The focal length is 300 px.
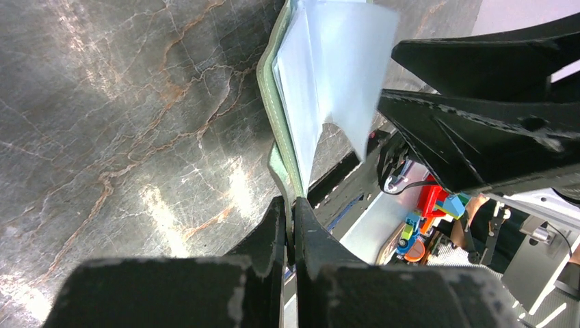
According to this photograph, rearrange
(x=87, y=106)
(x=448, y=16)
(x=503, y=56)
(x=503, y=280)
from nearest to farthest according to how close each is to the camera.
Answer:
(x=87, y=106) → (x=503, y=56) → (x=448, y=16) → (x=503, y=280)

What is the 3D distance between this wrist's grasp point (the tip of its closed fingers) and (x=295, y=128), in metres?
0.037

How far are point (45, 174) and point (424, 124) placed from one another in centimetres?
18.1

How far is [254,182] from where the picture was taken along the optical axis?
20.9 centimetres

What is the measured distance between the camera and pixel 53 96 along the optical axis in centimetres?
10.0

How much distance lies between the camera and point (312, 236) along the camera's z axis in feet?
0.303

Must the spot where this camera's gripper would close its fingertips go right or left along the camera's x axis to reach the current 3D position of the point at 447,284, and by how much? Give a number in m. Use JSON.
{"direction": "right", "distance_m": 0.018}

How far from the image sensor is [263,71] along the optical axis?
120 mm

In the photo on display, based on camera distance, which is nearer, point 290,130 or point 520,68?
point 290,130

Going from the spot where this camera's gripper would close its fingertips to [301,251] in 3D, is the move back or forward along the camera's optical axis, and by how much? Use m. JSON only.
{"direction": "back", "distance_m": 0.069}

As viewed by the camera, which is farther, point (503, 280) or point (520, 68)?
point (503, 280)

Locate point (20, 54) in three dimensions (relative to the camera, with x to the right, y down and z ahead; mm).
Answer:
(-84, -34, 90)

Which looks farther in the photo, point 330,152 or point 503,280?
point 503,280

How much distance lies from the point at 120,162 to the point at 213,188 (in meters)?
0.059

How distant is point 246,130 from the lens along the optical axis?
182 mm

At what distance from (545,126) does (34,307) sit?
0.768 feet

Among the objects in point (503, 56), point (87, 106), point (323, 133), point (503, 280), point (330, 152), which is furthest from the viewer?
point (503, 280)

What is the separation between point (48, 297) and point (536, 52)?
0.273 metres

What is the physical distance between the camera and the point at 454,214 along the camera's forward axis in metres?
0.805

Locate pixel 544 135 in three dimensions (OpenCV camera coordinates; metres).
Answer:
(0.111, -0.013, 0.130)

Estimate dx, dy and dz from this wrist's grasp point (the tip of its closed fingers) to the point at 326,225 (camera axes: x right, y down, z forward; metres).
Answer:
(0.040, 0.053, 0.206)

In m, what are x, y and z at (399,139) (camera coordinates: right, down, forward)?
(0.149, -0.037, 0.424)

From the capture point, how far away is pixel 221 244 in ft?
0.684

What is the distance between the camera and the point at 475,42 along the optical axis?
0.176 meters

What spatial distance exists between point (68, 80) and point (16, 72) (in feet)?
0.044

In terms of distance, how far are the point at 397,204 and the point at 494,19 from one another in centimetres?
40.7

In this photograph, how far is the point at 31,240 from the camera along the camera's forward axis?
4.42 inches
